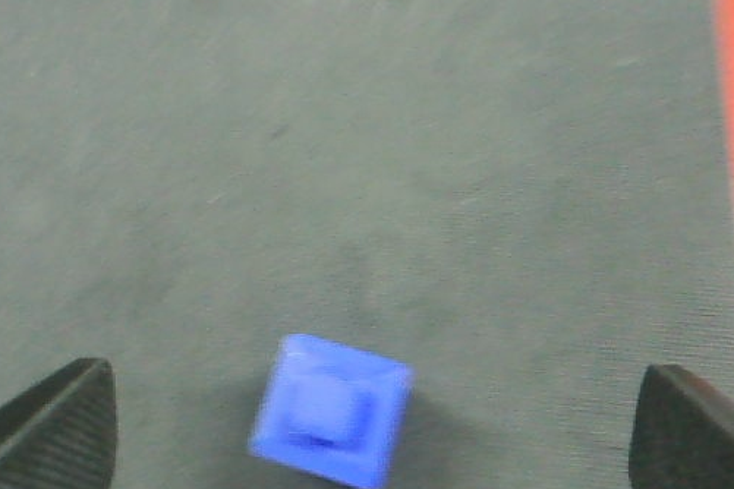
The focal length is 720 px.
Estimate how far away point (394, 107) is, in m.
0.381
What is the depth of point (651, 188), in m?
0.359
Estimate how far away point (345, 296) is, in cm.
34.8
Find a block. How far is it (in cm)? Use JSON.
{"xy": [331, 410], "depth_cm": 24.8}
